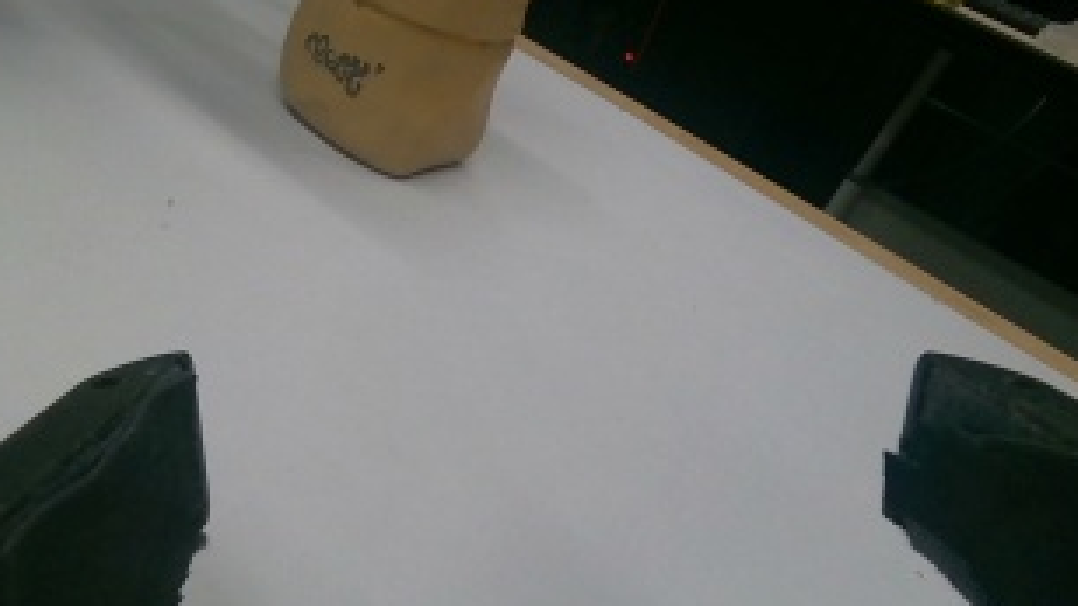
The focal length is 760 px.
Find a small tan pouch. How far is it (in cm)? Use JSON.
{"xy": [400, 36], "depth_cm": 25.9}
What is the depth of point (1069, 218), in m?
1.407
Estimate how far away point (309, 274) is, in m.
0.226
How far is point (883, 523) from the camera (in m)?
0.223
